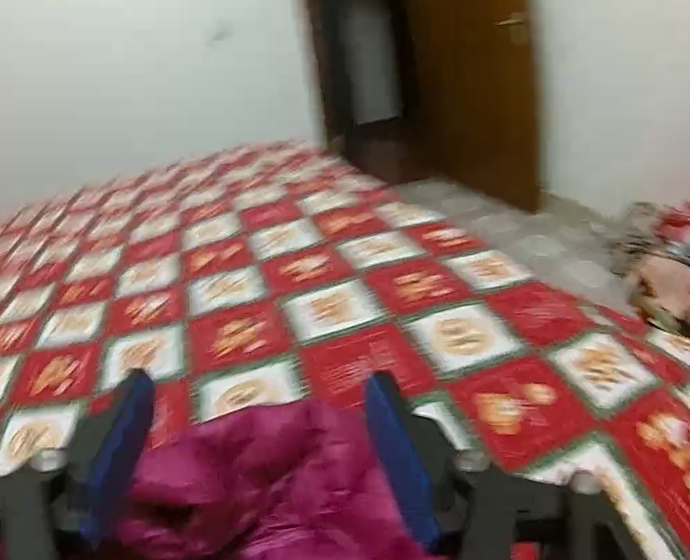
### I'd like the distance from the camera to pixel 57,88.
Looks like 143.4 cm.

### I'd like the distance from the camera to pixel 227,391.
Looks like 32.8 cm.

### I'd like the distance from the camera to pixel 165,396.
Looks like 32.0 cm.

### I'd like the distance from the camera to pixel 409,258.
Looks like 49.3 cm.

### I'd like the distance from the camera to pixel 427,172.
Looks like 271.3 cm.

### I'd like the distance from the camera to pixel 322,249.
Looks like 53.2 cm.

